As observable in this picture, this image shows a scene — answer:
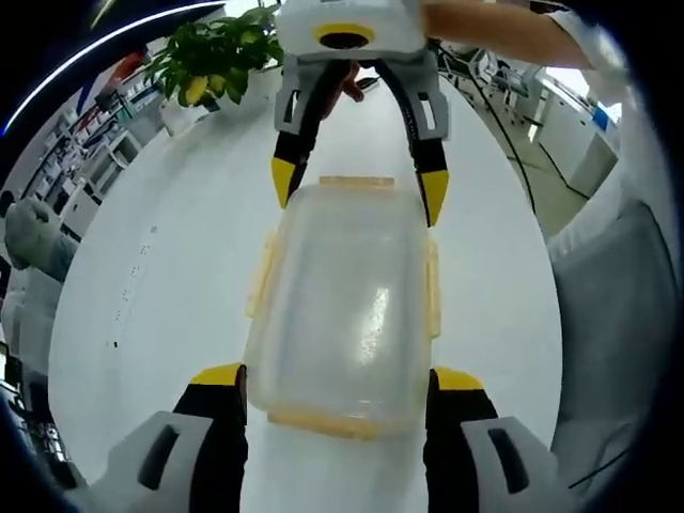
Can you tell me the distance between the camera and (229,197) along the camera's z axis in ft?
0.971

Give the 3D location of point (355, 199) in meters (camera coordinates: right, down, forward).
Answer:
(0.016, -0.057, 0.191)

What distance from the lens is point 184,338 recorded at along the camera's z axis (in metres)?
0.201

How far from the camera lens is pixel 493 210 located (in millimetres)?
231

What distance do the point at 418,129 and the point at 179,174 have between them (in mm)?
477

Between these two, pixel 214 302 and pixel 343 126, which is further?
pixel 343 126

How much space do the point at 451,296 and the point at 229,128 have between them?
0.571m

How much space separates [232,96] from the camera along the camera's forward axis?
13.09 inches

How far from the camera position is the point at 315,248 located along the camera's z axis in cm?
17.6

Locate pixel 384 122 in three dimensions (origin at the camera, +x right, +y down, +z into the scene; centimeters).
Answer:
(8.5, -26.0, 34.7)

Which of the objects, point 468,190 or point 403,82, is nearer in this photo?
point 403,82

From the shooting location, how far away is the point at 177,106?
44.7 cm

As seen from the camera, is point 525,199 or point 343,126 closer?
point 525,199

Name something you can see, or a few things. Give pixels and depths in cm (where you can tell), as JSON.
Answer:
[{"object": "container", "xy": [344, 310]}, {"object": "white table", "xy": [171, 278], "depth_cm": 24.2}, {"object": "yellow latches", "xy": [431, 294]}]

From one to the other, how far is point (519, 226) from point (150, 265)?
52.6 centimetres

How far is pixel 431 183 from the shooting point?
5.49 inches

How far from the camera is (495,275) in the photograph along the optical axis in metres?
0.194

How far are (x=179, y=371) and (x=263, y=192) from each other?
250 millimetres
